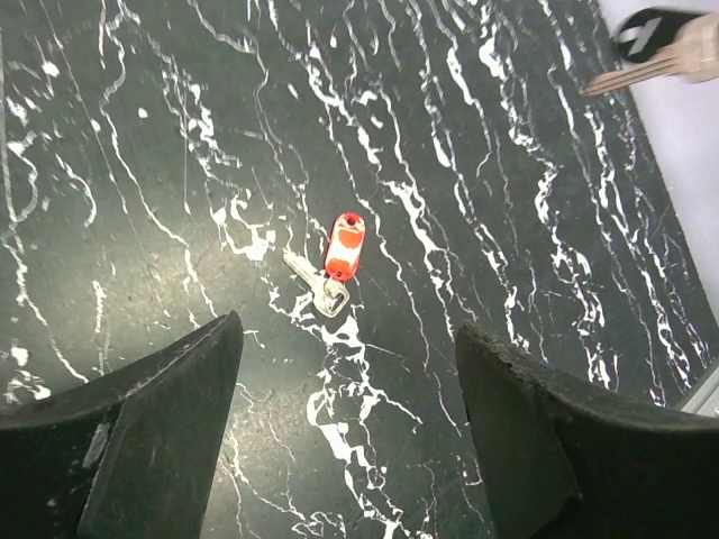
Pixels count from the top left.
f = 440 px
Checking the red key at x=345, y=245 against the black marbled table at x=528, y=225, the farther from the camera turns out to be the black marbled table.
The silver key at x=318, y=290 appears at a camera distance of 0.29 meters.
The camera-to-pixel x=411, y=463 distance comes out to 0.31 meters.
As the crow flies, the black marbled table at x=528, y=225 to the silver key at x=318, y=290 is 0.22 meters.
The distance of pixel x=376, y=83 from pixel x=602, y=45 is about 0.35 meters.
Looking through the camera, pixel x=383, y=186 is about 0.33 meters away.
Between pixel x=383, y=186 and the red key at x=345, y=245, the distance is 0.06 meters.
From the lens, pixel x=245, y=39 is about 0.30 meters away.
